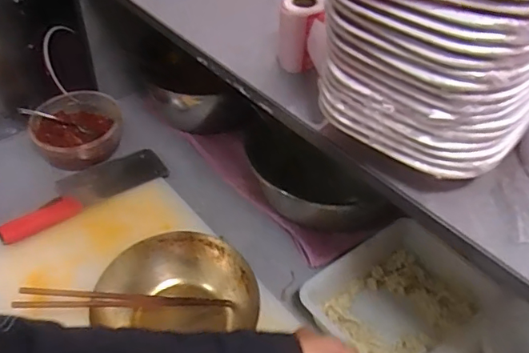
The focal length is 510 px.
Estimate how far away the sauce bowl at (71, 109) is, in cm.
98.6
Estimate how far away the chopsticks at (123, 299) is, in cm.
70.5
